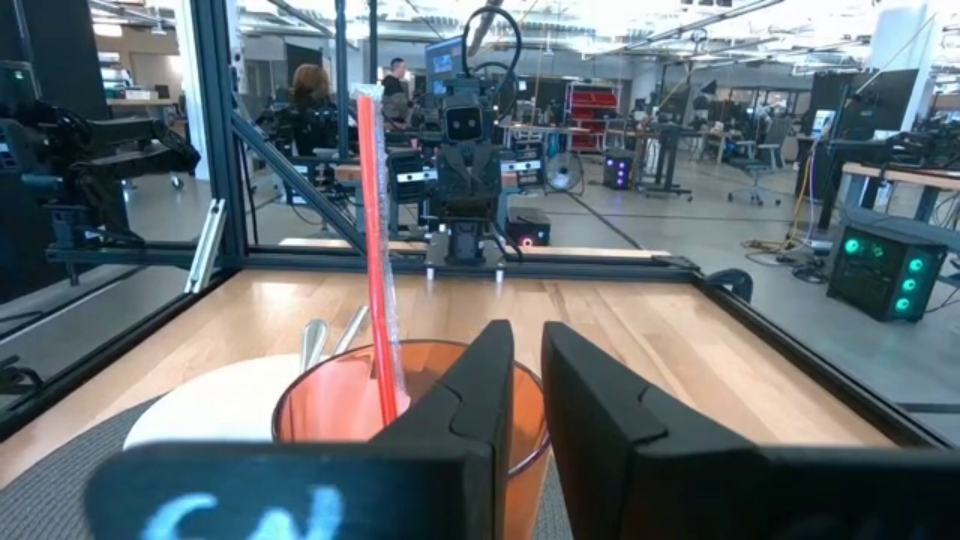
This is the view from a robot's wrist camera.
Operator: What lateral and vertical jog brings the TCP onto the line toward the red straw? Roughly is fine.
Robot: Adjust 6 centimeters to the left and 5 centimeters up.
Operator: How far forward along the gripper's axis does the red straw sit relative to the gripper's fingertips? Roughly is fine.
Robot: Estimated 12 centimeters.
